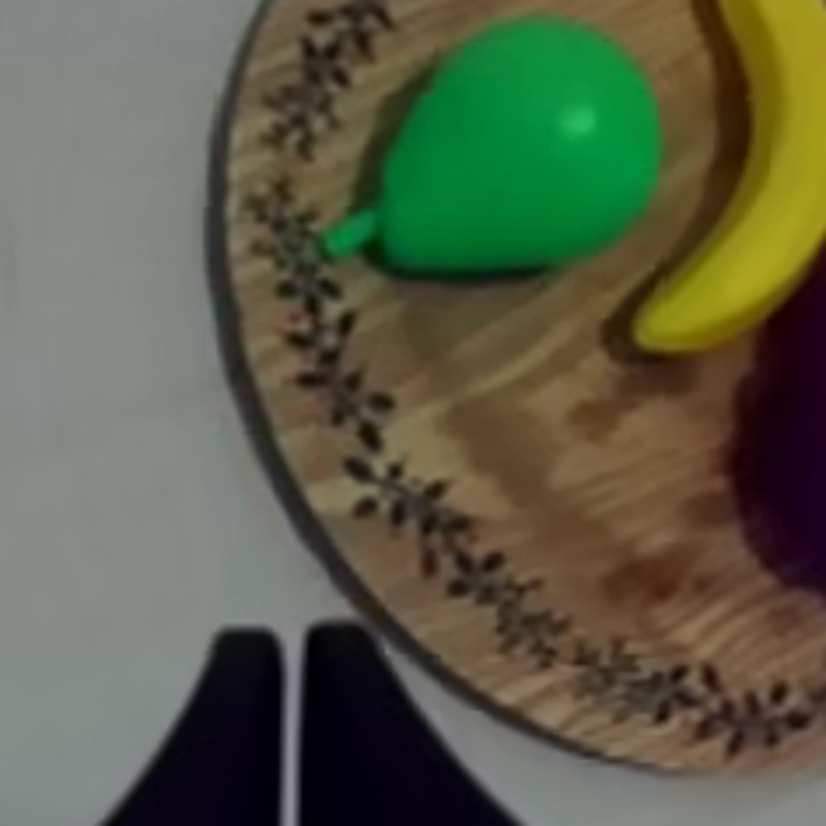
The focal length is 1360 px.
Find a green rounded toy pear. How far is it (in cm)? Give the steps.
Location: (523, 166)
Edges: (450, 272), (605, 39)
Size in the image = √((605 - 450)² + (272 - 39)²) = 280 px
Actual size ≈ 7.9 cm
Depth = focal length × actual size / size in the image = 1360 × 7.9 / 280 = 38.4 cm
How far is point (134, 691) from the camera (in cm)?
36.3
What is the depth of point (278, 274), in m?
0.38
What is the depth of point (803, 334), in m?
0.39
